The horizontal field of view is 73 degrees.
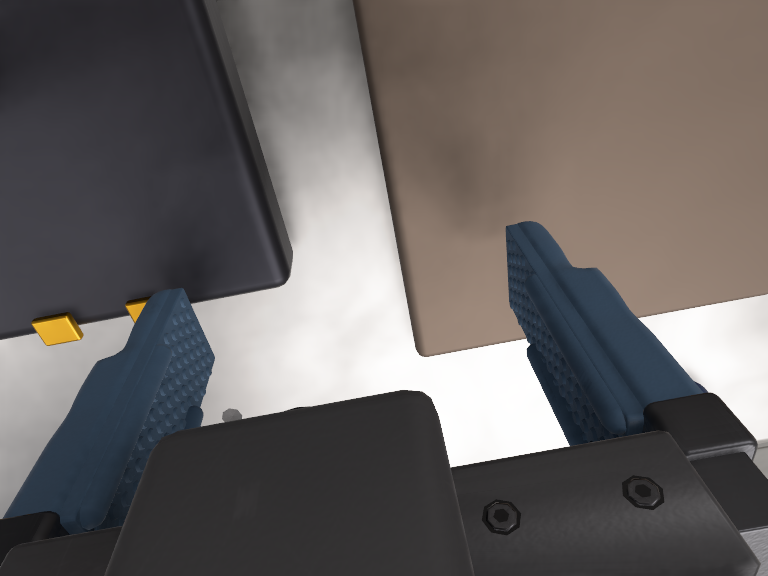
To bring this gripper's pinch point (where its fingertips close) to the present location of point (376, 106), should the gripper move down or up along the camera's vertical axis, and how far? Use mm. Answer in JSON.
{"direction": "up", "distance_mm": 54}

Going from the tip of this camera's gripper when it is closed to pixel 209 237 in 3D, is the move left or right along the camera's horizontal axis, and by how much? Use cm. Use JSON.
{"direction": "left", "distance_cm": 4.2}

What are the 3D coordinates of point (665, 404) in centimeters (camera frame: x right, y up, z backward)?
(4.6, -1.9, -8.5)

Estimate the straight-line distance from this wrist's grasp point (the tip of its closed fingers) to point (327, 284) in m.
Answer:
0.034

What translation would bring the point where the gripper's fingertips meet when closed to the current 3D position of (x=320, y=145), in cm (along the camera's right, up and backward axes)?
(-1.0, 4.7, -0.4)

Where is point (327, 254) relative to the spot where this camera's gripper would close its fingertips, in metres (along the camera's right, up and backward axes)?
(-0.010, 0.014, -0.025)

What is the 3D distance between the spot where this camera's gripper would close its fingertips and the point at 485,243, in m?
0.050

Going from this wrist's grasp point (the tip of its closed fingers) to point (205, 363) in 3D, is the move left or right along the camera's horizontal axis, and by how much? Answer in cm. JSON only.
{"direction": "left", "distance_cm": 4.4}

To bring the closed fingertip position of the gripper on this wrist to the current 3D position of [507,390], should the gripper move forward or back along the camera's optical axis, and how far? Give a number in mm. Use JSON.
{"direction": "forward", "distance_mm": 68}

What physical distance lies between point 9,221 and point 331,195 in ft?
0.302

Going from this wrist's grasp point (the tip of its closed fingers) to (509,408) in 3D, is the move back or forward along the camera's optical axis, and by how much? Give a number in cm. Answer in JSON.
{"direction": "forward", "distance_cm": 7.4}

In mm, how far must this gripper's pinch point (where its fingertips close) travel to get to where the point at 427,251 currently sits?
32

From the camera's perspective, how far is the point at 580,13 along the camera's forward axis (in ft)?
0.454

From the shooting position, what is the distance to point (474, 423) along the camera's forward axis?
235 millimetres

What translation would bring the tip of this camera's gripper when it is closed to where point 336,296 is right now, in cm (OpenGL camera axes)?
(-0.8, -0.1, -3.5)

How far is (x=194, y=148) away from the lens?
138 mm

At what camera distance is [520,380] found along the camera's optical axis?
223mm

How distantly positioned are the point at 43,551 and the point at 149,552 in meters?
0.041

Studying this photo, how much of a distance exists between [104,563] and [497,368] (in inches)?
6.76

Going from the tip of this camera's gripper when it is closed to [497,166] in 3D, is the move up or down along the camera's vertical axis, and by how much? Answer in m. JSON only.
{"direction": "up", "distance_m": 0.040}
